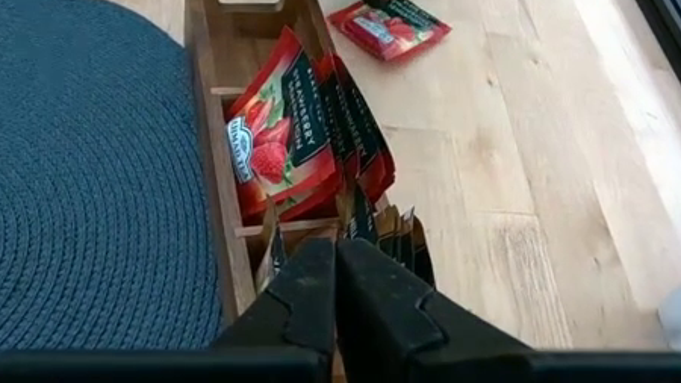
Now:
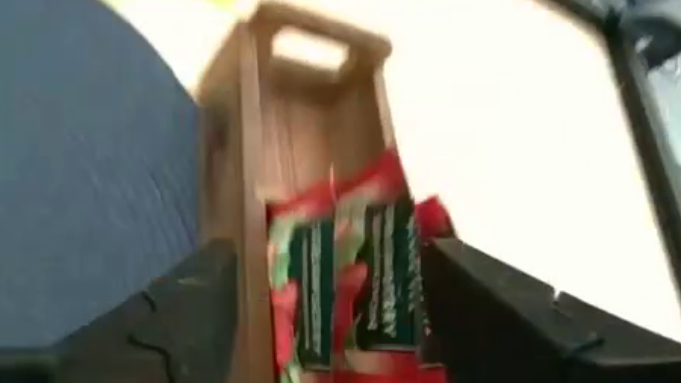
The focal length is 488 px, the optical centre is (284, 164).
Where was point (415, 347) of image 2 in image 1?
[327, 142]
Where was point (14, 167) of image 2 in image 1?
[70, 116]
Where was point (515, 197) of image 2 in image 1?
[493, 69]
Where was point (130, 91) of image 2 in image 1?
[140, 55]
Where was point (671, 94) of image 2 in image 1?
out of view
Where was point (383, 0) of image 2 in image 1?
out of view
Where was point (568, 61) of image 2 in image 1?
out of view
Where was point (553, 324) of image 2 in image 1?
on the gripper
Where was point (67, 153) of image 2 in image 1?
[103, 102]
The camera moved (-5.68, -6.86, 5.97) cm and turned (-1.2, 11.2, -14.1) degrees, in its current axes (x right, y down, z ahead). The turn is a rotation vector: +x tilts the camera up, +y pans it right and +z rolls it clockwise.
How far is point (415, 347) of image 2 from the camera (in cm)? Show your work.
Same point in image 1: (327, 142)
Lens distortion: small
With the camera's turn undone = (327, 142) rotated by (1.2, -11.2, 14.1) degrees = (238, 131)
Parallax in y = 131 − 347 = -216 px
Pixels from centre = 131 − 164 = -33 px
Depth = (focal length × move down − pixels from centre × move ahead) ÷ parallax = (488 × (-6.86) − (-33) × 5.97) ÷ (-216) = (-3347.68 − (-197.01)) ÷ (-216) = -3150.67 ÷ (-216) = 14.6 cm
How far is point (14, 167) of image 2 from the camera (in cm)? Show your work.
Same point in image 1: (70, 116)
Lens distortion: small
With the camera's turn undone = (70, 116) rotated by (1.2, -11.2, 14.1) degrees = (-33, 30)
Parallax in y = 30 − 167 = -137 px
Pixels from centre = 30 − 164 = -134 px
Depth = (focal length × move down − pixels from centre × move ahead) ÷ parallax = (488 × (-6.86) − (-134) × 5.97) ÷ (-137) = (-3347.68 − (-799.98)) ÷ (-137) = -2547.7 ÷ (-137) = 18.6 cm
